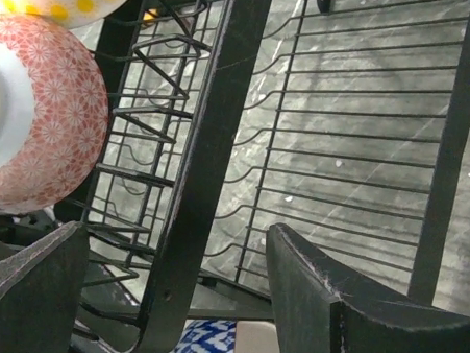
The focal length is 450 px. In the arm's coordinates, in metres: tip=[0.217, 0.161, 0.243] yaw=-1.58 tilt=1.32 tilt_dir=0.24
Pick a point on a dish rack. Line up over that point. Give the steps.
Dish rack: pixel (292, 118)
Going straight down, the gripper lands at: (177, 231)
Error right in the picture ~ -0.088 m, after correcting for the viewing angle (in raw pixels, the point is right of the landing spot)
Error up in the picture ~ 0.158 m
Picture right, in the arm's axes = (cos(yaw), sin(yaw)) = (cos(-1.58), sin(-1.58)) = (-0.009, -1.000)
Picture up, in the arm's axes = (-sin(yaw), cos(yaw)) = (1.000, -0.009)
Move = error right * picture right + error up * picture up = -0.088 * (-0.009, -1.000) + 0.158 * (1.000, -0.009) = (0.159, 0.087) m
Target = tip + move = (0.217, 0.161) + (0.159, 0.087) = (0.376, 0.248) m
Distance to move = sqrt(0.159**2 + 0.087**2) = 0.181 m
Already lined up (within 0.02 m)? 0.181 >= 0.02, so no
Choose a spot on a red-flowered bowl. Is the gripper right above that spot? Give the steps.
Red-flowered bowl: pixel (3, 113)
Going straight down, the gripper lands at: (177, 231)
Error right in the picture ~ -0.094 m
Error up in the picture ~ 0.067 m
Picture right, in the arm's axes = (cos(yaw), sin(yaw)) = (cos(-1.58), sin(-1.58)) = (-0.009, -1.000)
Picture up, in the arm's axes = (-sin(yaw), cos(yaw)) = (1.000, -0.009)
Move = error right * picture right + error up * picture up = -0.094 * (-0.009, -1.000) + 0.067 * (1.000, -0.009) = (0.068, 0.093) m
Target = tip + move = (0.217, 0.161) + (0.068, 0.093) = (0.285, 0.254) m
Distance to move = sqrt(0.068**2 + 0.093**2) = 0.115 m
Lined up (within 0.02 m)? 0.115 >= 0.02, so no
